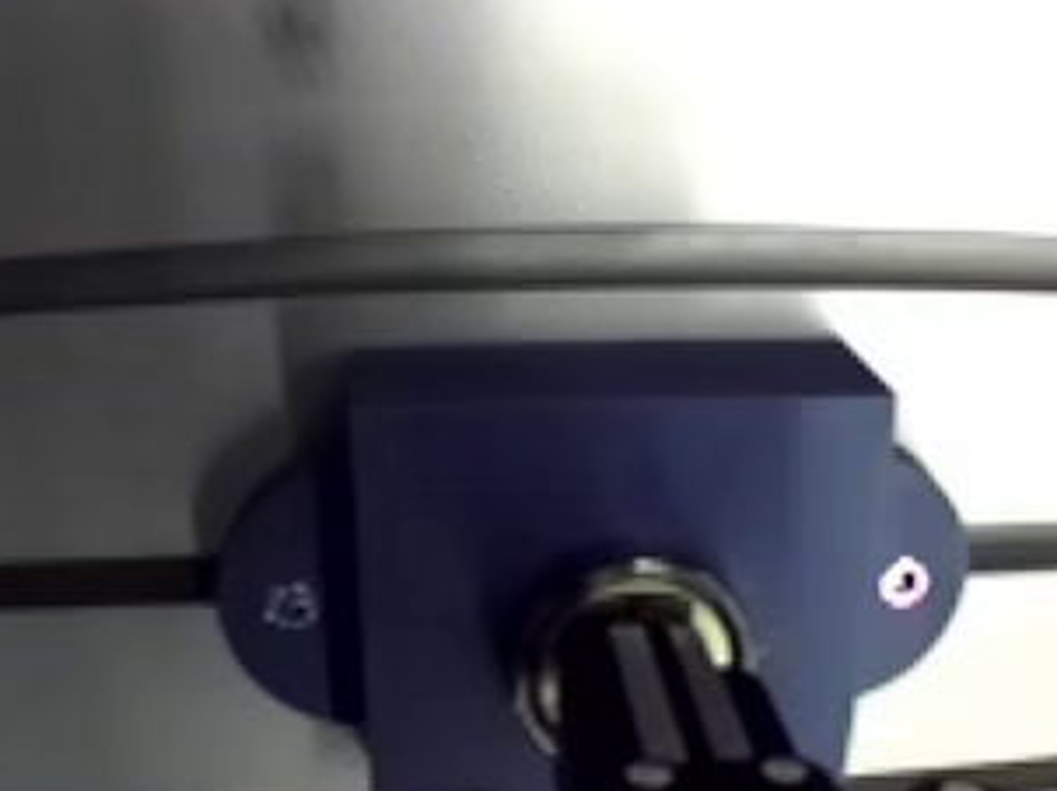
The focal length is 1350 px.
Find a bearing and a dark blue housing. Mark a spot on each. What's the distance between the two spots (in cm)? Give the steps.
Bearing: pixel (575, 607), depth ≈ 17.9 cm
Dark blue housing: pixel (463, 495), depth ≈ 17.9 cm
Offset in the image plane ≈ 2.1 cm
Depth offset = 17.9 − 17.9 = 0.0 cm
Total distance = √(offset in the image plane² + depth offset²) = √(2.1² + 0.0²) = 2.1 cm
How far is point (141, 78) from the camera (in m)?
0.18
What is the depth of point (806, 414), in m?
0.18
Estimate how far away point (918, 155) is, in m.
0.18
